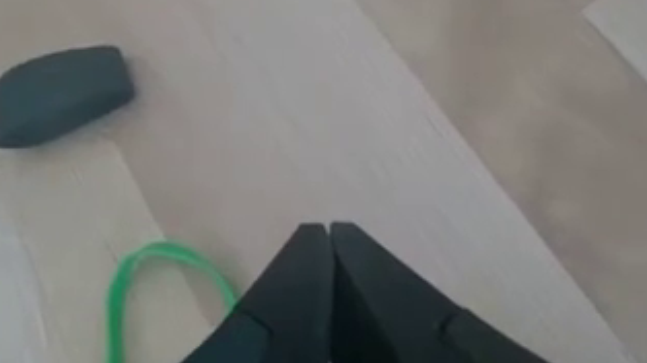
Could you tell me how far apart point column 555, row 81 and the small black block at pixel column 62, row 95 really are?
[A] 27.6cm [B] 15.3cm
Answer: [B]
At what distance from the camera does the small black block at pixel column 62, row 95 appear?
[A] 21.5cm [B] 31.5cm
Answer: [A]
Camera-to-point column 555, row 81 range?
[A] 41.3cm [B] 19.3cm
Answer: [B]
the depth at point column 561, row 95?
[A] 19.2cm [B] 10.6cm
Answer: [A]
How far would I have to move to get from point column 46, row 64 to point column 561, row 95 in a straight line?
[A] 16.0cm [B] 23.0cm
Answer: [A]
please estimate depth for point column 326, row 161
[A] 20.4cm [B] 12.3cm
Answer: [A]
